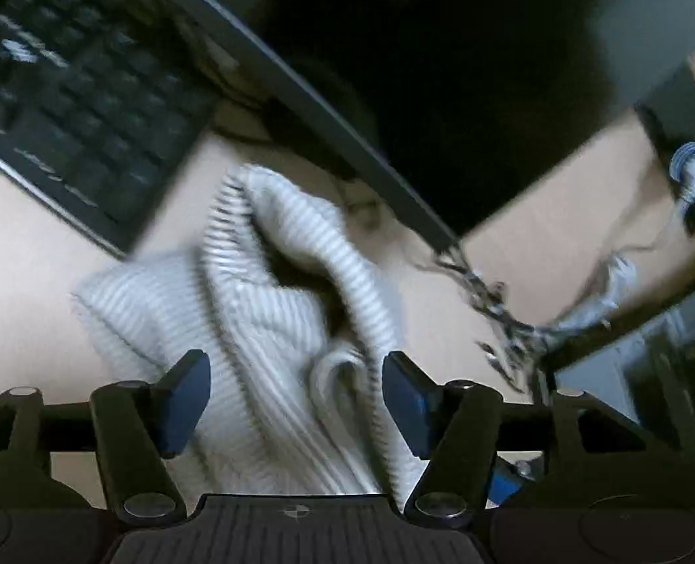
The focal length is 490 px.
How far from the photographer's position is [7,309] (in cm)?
17.9

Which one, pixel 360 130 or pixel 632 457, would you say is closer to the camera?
pixel 632 457

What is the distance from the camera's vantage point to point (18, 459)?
64 millimetres

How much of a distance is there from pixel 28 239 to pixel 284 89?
0.166 metres

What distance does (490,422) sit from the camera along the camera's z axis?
0.088 m

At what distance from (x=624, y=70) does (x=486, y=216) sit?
0.460 feet

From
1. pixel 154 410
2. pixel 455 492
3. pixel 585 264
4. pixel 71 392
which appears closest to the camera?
pixel 455 492

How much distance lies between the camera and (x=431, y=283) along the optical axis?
0.543 m

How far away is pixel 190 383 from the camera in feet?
0.370

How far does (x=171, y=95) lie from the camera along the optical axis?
260mm

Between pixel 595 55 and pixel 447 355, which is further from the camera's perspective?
pixel 447 355

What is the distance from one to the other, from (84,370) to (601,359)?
0.605 m

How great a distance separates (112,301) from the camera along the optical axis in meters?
0.214

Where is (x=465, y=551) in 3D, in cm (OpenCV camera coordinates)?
(1.6, 3.5, 5.6)

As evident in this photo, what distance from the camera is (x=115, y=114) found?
0.232m

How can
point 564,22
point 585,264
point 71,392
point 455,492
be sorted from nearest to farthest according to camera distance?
point 455,492 → point 71,392 → point 564,22 → point 585,264

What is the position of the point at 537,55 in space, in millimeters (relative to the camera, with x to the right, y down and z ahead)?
(118, -133, 260)

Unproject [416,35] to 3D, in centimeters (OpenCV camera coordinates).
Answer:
(4.2, -13.9, 25.6)

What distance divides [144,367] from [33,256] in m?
0.077

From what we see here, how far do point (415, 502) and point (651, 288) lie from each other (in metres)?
0.706

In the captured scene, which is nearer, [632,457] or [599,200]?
[632,457]

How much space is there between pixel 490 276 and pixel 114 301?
513mm

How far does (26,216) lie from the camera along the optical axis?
205 millimetres
